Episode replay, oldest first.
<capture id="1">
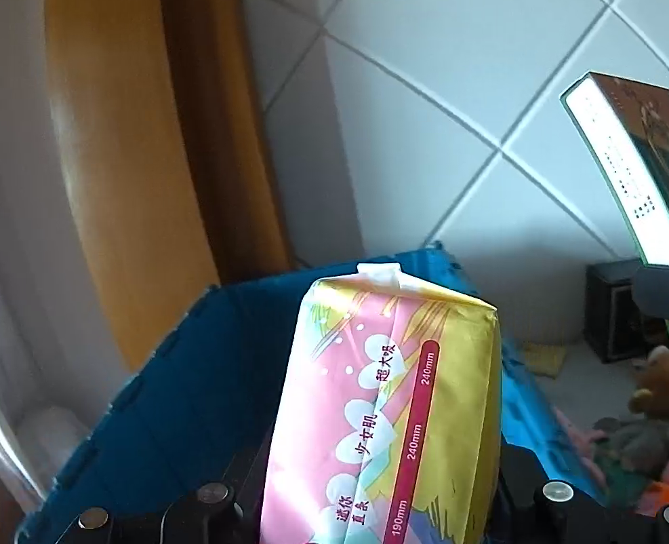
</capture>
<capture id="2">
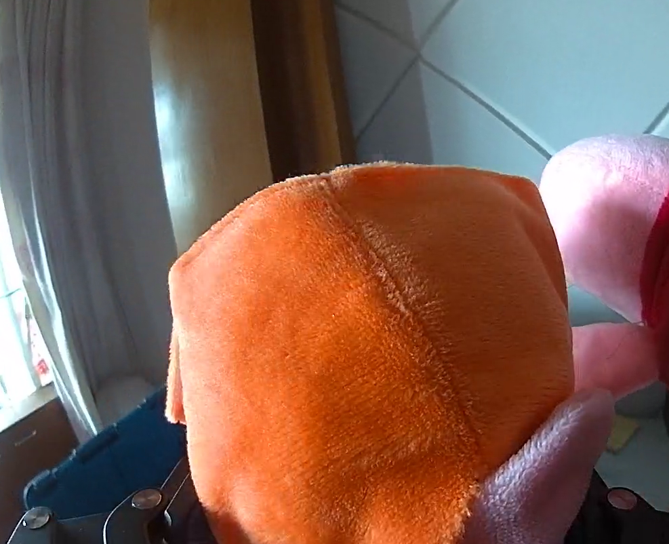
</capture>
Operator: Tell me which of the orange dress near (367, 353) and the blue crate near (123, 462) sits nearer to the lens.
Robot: orange dress
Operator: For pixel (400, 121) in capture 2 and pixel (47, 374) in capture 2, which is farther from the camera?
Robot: pixel (47, 374) in capture 2
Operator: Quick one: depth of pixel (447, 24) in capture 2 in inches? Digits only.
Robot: 26.8
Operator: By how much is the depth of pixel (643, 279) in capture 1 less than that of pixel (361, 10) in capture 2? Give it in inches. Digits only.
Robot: 24.6
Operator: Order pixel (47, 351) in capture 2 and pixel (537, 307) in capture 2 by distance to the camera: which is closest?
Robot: pixel (537, 307) in capture 2
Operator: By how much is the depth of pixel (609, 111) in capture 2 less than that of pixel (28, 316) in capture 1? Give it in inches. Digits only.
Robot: 19.5
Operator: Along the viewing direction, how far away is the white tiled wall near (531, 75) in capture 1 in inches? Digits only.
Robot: 27.0
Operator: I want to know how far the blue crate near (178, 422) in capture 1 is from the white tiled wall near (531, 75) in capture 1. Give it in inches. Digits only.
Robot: 32.9
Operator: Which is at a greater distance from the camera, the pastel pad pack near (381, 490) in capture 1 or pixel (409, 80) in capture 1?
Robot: pixel (409, 80) in capture 1
